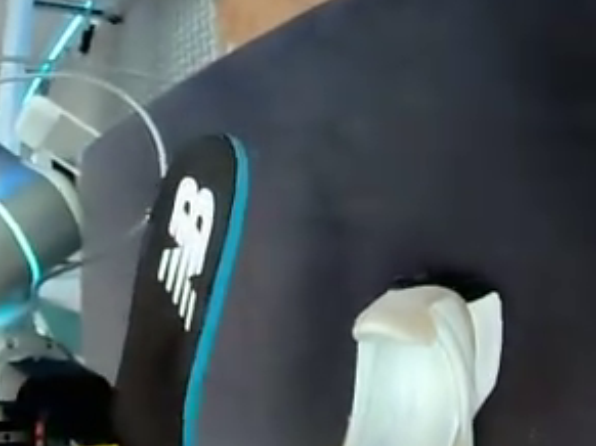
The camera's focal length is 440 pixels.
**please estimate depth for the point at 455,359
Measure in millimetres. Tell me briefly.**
248 mm or so.

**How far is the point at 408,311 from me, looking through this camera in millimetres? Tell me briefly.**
Around 256 mm.

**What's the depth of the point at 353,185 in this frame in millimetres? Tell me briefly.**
It's about 415 mm away.

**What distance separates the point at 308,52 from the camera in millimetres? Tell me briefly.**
Depth: 457 mm.

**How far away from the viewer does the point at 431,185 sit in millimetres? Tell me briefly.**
About 359 mm.

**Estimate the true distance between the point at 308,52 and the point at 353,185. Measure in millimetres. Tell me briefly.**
I get 160 mm.

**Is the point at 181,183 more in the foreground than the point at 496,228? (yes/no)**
Yes

